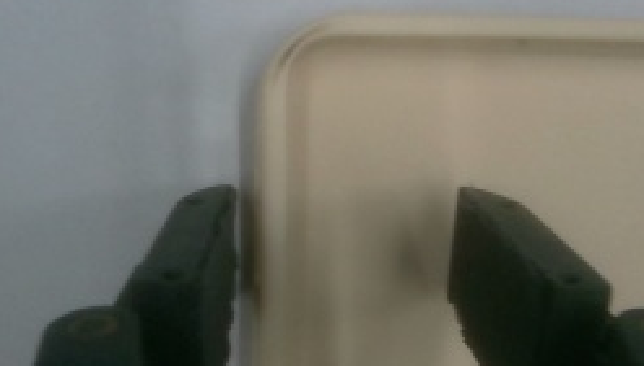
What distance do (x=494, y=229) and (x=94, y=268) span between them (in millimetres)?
73

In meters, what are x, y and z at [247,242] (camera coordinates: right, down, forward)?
(-0.015, 0.012, 0.110)

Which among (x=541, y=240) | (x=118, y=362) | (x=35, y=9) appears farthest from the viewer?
(x=35, y=9)

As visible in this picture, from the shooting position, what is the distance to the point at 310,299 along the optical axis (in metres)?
0.112

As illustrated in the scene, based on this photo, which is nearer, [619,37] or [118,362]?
[118,362]

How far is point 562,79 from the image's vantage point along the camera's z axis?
0.116 m

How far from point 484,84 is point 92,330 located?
0.282 ft

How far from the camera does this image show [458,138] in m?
0.114

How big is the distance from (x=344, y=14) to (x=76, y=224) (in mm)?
65

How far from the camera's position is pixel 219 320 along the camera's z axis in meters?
0.075

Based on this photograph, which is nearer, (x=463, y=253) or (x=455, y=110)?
(x=463, y=253)

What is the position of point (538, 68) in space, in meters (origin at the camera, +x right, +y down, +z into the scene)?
(0.043, -0.023, 0.115)

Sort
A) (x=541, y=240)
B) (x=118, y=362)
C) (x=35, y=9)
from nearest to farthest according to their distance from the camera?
1. (x=118, y=362)
2. (x=541, y=240)
3. (x=35, y=9)

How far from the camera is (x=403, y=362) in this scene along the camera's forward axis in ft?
0.381

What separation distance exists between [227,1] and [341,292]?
2.37 inches

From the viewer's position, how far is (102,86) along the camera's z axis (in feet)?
0.337

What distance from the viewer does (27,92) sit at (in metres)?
0.101

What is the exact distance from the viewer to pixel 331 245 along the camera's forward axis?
11.2 centimetres

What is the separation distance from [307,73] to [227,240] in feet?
0.131

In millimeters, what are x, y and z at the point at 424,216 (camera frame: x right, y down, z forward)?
(20, 7, 114)

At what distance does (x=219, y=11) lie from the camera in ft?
0.343

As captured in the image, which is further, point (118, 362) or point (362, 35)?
point (362, 35)

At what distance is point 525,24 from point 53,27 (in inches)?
3.54
